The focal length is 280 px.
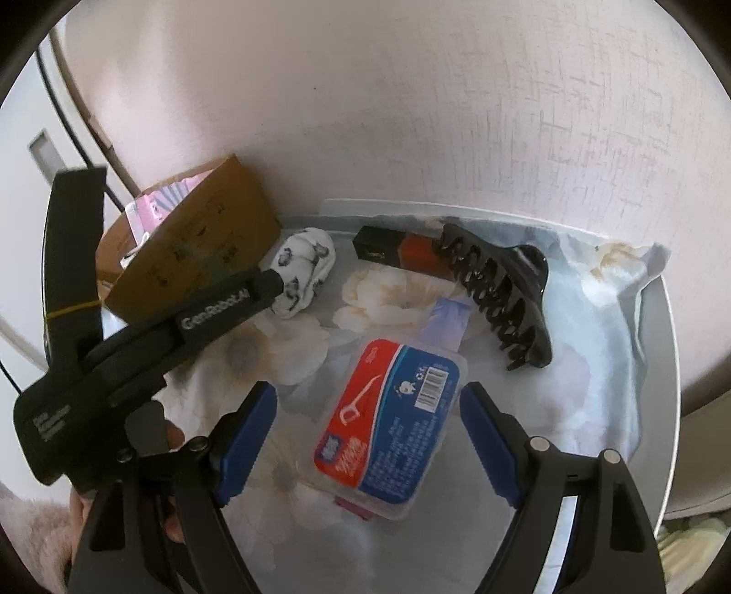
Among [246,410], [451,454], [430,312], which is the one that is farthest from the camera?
[430,312]

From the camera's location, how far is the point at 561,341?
13.8 centimetres

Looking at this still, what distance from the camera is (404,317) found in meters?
0.18

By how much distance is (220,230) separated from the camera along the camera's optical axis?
0.21 meters

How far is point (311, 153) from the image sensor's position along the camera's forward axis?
19.3 cm

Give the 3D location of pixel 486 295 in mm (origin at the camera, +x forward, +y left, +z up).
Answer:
(153, -70, 7)

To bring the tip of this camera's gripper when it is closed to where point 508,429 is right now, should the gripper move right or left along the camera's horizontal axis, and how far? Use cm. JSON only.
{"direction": "right", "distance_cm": 4.5}

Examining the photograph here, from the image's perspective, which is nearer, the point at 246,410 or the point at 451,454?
the point at 246,410

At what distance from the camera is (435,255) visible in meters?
0.18

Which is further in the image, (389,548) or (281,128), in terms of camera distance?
(281,128)

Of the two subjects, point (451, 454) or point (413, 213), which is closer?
point (451, 454)

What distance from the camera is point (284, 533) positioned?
0.375 feet

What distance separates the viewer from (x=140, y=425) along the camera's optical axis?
83 millimetres

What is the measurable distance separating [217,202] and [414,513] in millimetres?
258

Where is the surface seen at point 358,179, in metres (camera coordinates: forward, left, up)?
(0.197, 0.006, 0.097)

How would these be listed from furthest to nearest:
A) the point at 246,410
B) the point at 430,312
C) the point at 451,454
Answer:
1. the point at 430,312
2. the point at 451,454
3. the point at 246,410

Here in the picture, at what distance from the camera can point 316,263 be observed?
0.20 metres

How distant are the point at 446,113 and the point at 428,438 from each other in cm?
16.8

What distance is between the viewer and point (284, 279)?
18.9 centimetres

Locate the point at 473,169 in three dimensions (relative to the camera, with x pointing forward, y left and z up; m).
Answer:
(0.150, -0.066, 0.086)

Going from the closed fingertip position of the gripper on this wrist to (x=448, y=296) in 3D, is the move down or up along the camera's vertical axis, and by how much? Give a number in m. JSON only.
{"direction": "up", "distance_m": 0.044}

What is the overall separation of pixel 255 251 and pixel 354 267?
107mm

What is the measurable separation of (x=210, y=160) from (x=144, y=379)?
25.7 cm

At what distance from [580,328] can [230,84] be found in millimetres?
313

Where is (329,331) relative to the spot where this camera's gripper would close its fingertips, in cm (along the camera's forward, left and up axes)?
(5.7, 2.6, 2.1)

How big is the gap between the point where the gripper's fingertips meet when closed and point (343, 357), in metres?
0.05

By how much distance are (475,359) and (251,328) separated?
0.530 ft
